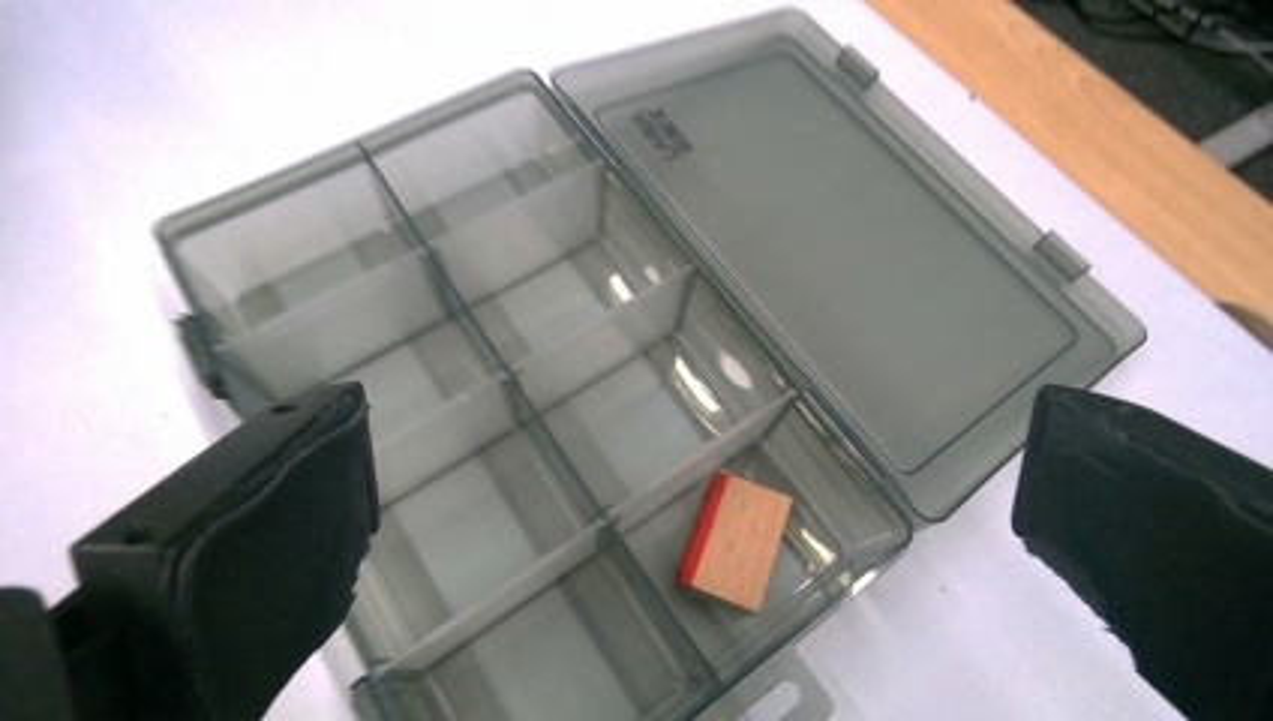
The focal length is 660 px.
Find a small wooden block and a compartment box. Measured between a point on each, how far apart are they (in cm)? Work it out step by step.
Small wooden block: at (731, 554), depth: about 18.5 cm
Compartment box: at (541, 256), depth: about 23.3 cm
Offset across the image: about 11.0 cm
Depth offset = 23.3 - 18.5 = 4.8 cm
Distance = sqrt(offset across the image^2 + depth offset^2) = sqrt(11.0^2 + 4.8^2) = 12.0 cm
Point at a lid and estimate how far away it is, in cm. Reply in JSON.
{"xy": [929, 307], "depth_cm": 23.8}
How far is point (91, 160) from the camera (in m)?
0.249
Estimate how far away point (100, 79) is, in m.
0.266
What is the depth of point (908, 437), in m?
0.213
